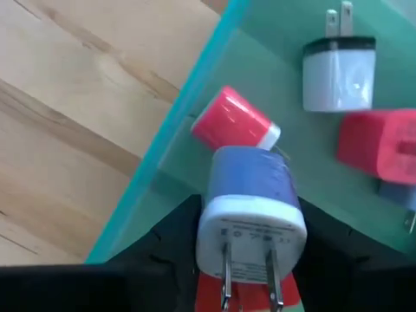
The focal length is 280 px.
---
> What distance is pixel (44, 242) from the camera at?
approx. 16.2 cm
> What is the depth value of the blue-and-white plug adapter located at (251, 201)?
approx. 7.4 cm
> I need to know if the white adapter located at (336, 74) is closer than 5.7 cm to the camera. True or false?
false
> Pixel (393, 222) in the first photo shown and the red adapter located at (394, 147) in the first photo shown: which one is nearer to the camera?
the red adapter located at (394, 147) in the first photo shown
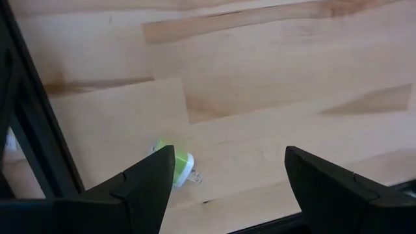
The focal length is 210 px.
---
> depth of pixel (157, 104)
approx. 18.5 cm
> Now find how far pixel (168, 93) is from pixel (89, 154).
approx. 8.8 cm
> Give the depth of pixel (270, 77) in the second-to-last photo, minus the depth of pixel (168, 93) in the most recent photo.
-3.2 cm
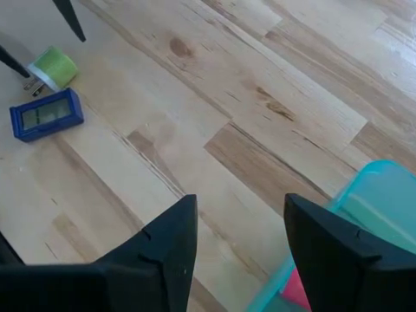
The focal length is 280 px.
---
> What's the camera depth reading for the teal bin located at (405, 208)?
approx. 24.1 cm
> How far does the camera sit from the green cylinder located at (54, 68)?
approx. 28.9 cm
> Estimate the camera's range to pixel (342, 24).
approx. 31.1 cm
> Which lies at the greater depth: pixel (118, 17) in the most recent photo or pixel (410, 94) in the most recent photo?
pixel (118, 17) in the most recent photo
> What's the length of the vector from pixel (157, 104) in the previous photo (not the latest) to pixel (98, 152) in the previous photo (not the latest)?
approx. 6.8 cm
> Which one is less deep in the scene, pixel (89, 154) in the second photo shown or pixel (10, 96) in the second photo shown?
pixel (10, 96) in the second photo shown
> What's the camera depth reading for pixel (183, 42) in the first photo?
approx. 14.9 cm
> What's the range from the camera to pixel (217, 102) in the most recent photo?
approx. 28.9 cm
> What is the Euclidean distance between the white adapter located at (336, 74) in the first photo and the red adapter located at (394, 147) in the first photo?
approx. 4.2 cm
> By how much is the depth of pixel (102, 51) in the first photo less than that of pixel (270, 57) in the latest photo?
15.5 cm
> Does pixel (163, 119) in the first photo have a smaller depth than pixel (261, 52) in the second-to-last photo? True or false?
true
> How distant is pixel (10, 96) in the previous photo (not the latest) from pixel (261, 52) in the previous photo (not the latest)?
approx. 19.7 cm
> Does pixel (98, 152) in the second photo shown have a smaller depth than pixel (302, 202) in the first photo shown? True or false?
false
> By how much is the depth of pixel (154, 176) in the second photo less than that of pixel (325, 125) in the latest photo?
19.7 cm
